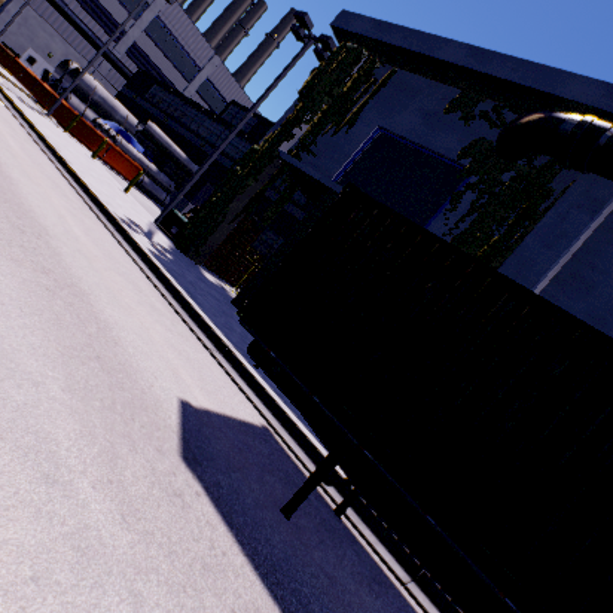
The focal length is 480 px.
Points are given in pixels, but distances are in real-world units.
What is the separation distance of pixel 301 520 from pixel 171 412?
6.52ft

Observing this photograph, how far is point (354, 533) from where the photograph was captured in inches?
266

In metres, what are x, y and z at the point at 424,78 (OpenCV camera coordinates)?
(3.92, -7.70, 15.93)

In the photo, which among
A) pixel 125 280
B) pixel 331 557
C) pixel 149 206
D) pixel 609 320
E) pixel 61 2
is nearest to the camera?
pixel 331 557

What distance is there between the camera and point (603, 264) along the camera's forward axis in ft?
38.3

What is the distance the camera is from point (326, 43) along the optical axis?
1811cm

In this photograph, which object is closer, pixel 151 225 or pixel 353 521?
pixel 353 521

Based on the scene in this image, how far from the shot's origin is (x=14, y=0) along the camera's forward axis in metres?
35.6

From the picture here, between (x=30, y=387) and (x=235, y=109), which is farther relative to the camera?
(x=235, y=109)

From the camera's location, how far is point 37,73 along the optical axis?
3970 centimetres

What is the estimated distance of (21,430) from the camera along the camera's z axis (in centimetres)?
330

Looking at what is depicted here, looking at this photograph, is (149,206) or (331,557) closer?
(331,557)

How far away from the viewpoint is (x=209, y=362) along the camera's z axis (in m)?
8.52

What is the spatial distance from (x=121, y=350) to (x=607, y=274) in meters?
11.0

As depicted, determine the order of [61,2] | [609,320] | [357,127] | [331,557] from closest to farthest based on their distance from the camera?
1. [331,557]
2. [609,320]
3. [357,127]
4. [61,2]

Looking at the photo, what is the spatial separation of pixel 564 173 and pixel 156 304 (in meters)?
10.9

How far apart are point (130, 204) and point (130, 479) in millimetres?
16126

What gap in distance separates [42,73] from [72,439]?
47.4 meters

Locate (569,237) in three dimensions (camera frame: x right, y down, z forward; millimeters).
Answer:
(6250, -1688, 11716)

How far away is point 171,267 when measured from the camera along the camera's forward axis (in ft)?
41.4

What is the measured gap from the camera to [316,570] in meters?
4.95

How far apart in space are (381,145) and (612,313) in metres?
8.50

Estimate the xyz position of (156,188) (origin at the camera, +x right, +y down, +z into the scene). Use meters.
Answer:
(-10.44, -8.23, 32.12)
